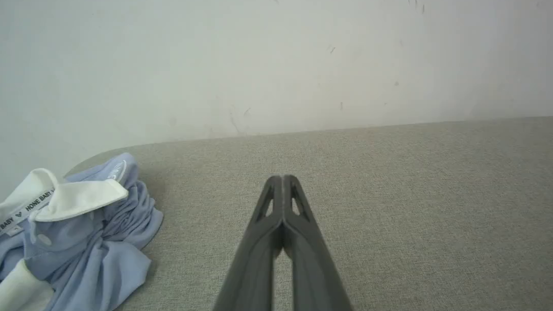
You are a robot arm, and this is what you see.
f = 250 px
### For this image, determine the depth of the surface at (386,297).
21.1 cm.

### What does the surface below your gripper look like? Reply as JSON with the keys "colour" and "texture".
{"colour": "greyish beige", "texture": "fine, fabric-like weave"}

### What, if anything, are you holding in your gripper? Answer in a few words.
Nothing; the fingers are closed.

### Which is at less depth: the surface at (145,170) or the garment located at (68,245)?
The garment located at (68,245).

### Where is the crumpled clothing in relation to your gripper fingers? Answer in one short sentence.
The crumpled clothing is to the left of the gripper fingers.

